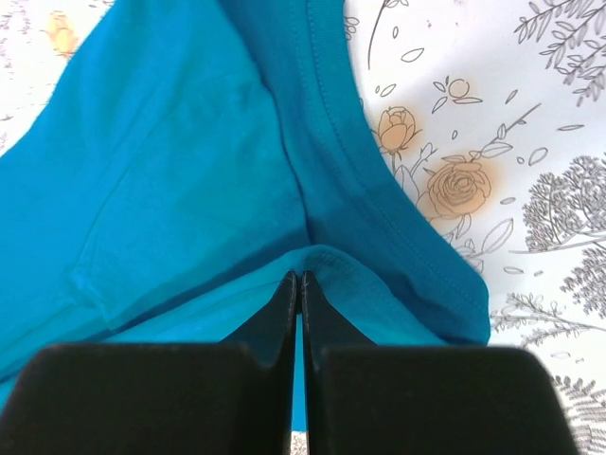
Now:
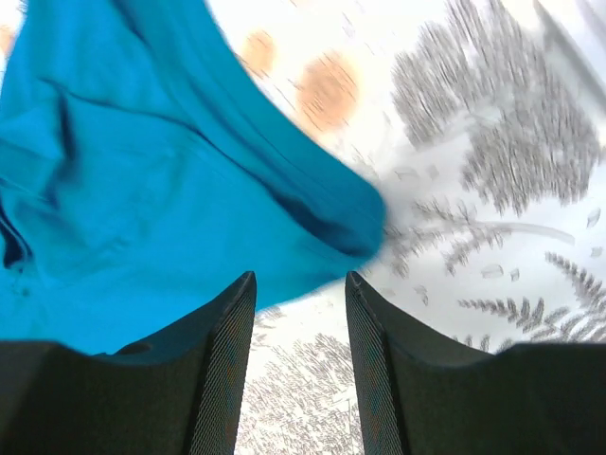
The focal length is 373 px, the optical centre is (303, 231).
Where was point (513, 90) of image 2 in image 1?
out of view
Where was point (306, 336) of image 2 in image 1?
hidden
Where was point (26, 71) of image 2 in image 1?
[87, 78]
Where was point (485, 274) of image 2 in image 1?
[554, 355]
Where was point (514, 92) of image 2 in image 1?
out of view
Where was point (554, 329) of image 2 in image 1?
[597, 401]
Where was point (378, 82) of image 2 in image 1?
[514, 189]
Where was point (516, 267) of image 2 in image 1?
[583, 355]
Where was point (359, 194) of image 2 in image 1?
[462, 278]
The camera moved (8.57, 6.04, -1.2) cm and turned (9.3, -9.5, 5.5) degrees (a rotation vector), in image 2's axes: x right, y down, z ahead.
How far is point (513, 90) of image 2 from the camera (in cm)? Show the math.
Match in image 1: out of view, so can't triangulate
Estimated depth: about 14.2 cm
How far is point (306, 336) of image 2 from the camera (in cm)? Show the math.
Match in image 1: hidden, so can't triangulate
Estimated depth: about 22.0 cm
